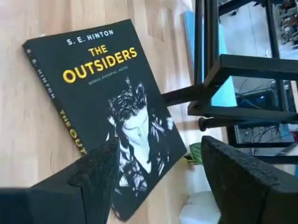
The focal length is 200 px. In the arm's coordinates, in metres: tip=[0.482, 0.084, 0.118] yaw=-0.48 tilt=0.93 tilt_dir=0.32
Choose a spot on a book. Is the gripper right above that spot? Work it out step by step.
Book: at (111, 102)
Going straight down, the gripper lands at: (66, 152)
Error right in the image ~ 0.041 m
Error up in the image ~ 0.058 m
Image right, in the arm's axes = (cos(yaw), sin(yaw)) = (cos(-0.48), sin(-0.48)) = (0.887, -0.462)
Image up, in the arm's axes = (-sin(yaw), cos(yaw)) = (0.462, 0.887)
Move = error right * image right + error up * image up = 0.041 * (0.887, -0.462) + 0.058 * (0.462, 0.887) = (0.063, 0.033) m
Target = tip + move = (0.482, 0.084) + (0.063, 0.033) = (0.545, 0.117) m
Distance to move = sqrt(0.063**2 + 0.033**2) = 0.071 m
Lined up (within 0.02 m)? 0.071 >= 0.02, so no
